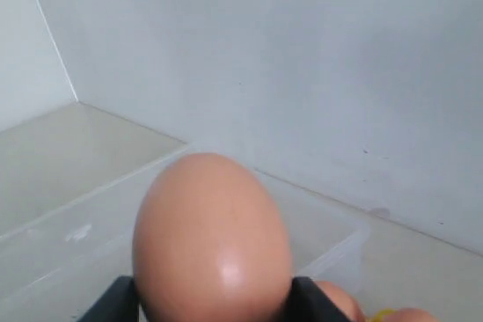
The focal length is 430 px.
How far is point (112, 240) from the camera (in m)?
0.471
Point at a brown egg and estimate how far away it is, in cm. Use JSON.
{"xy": [213, 261], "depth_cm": 10.0}
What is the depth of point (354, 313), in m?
0.249
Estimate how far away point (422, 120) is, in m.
0.329
